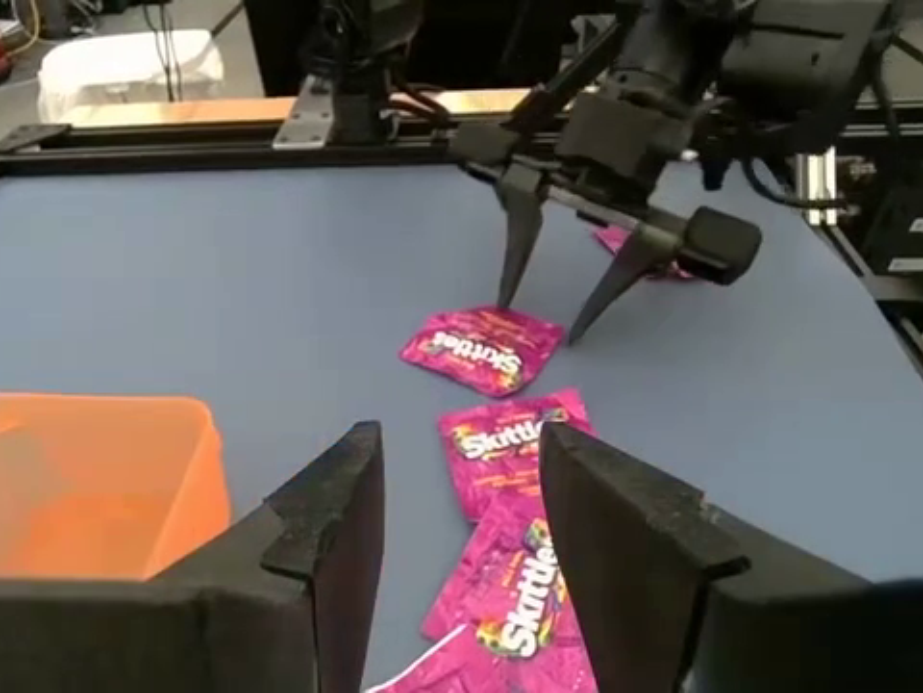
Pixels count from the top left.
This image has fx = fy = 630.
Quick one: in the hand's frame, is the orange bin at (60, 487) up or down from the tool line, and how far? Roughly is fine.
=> The gripper should go 12cm down.
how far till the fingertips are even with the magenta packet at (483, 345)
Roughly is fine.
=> The magenta packet at (483, 345) is 27cm ahead.
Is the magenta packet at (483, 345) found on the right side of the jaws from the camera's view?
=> yep
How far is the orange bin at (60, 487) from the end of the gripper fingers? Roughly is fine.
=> The fingertips are 29cm from the orange bin.
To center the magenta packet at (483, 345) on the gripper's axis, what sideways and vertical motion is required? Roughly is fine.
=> It's 4cm to the right and 7cm down.
